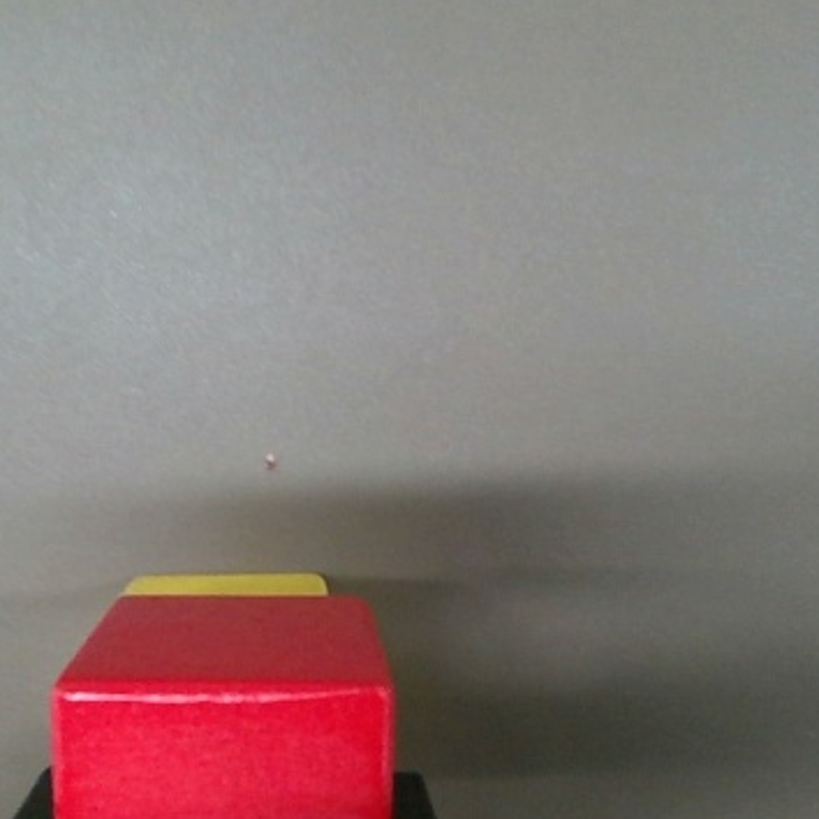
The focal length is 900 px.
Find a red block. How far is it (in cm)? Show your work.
Position in the image: (220, 722)
Endpoints: (54, 791), (389, 791)
Span in the image = 389 − 54 = 335 px
Physical span ≈ 5.1 cm
Depth = focal length × physical span ÷ span in the image = 900 × 5.1 ÷ 335 = 13.7 cm
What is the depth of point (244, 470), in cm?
23.3
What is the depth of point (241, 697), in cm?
13.5
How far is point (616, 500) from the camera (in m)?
0.23
